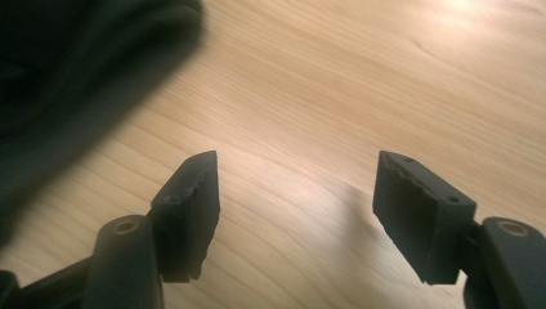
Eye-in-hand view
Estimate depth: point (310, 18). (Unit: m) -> 0.163
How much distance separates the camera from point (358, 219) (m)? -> 0.118
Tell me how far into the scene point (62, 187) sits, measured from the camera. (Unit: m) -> 0.128
